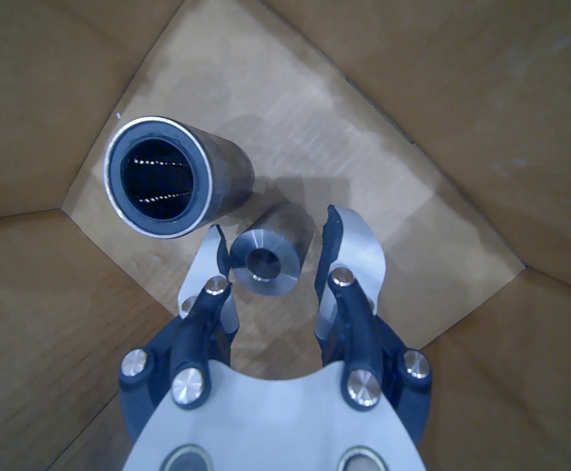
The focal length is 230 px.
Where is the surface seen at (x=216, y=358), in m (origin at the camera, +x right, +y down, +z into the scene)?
(-0.021, 0.037, 0.069)

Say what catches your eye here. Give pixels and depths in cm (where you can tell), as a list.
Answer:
- large hollow metal cylinder [177,181]
- small steel cylinder [269,256]
- box walls [469,75]: 6.6 cm

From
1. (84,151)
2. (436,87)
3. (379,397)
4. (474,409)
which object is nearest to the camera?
(379,397)

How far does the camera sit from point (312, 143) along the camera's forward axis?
0.146 meters

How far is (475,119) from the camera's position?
0.263 ft

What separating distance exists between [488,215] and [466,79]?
9.9 centimetres

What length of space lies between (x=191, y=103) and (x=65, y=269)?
0.145m

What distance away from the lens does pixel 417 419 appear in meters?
0.059

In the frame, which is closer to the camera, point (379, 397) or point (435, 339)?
point (379, 397)

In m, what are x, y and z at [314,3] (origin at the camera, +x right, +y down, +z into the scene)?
(0.013, -0.105, 0.095)

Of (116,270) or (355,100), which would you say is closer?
(355,100)

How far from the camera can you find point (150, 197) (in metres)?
0.106

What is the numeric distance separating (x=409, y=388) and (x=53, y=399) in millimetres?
160

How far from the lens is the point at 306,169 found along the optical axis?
0.151 meters

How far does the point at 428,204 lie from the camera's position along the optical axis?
145mm

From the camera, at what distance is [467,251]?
0.149 metres

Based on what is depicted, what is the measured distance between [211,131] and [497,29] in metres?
0.148

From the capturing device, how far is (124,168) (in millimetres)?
96
